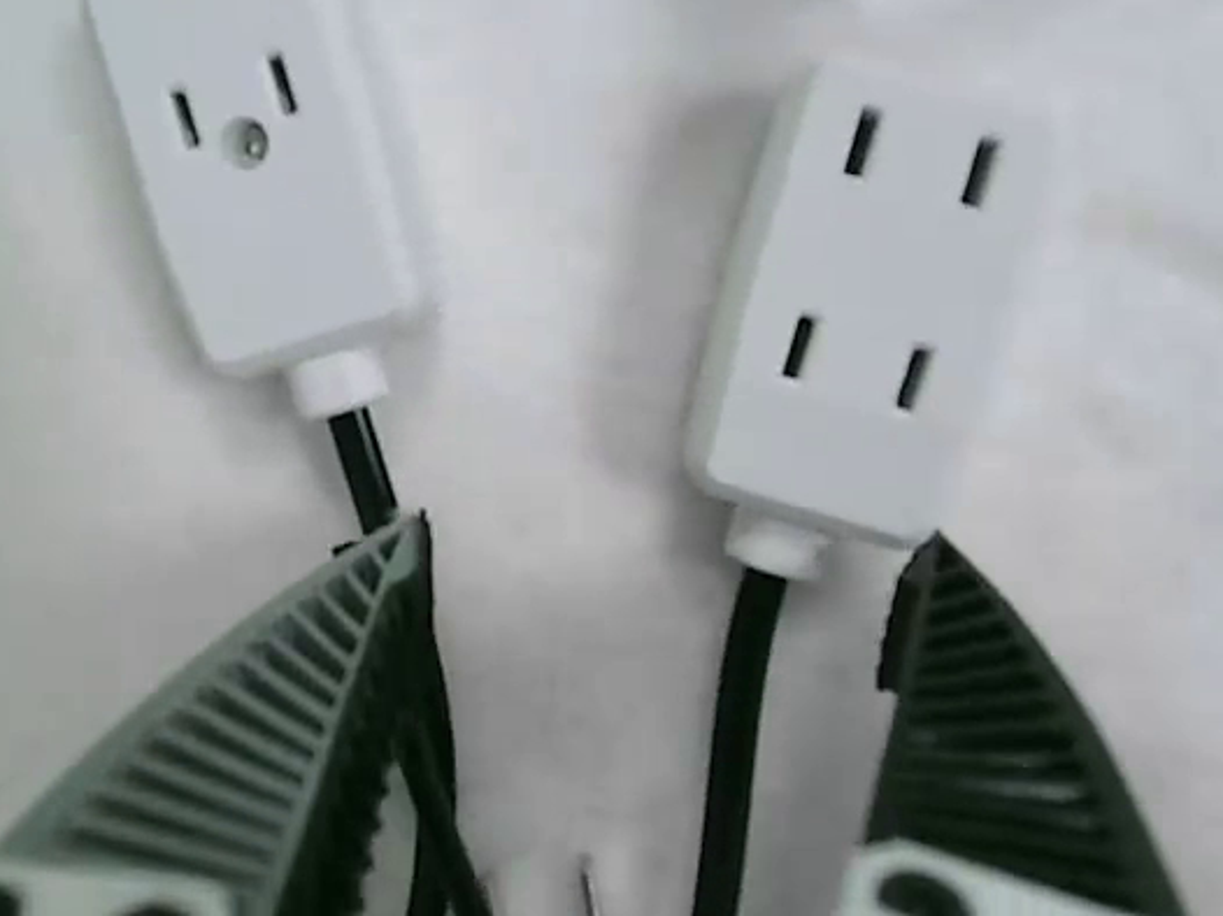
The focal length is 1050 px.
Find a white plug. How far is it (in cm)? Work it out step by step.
Position in the image: (893, 208)
Opposite edges: (783, 575), (928, 92)
Size in pixels = √((928 - 783)² + (575 - 92)²) = 504 px
Actual size ≈ 5.7 cm
Depth = focal length × actual size / size in pixels = 1050 × 5.7 / 504 = 11.9 cm
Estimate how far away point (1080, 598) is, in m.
0.126
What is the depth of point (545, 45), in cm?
13.0
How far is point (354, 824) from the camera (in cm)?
9.1
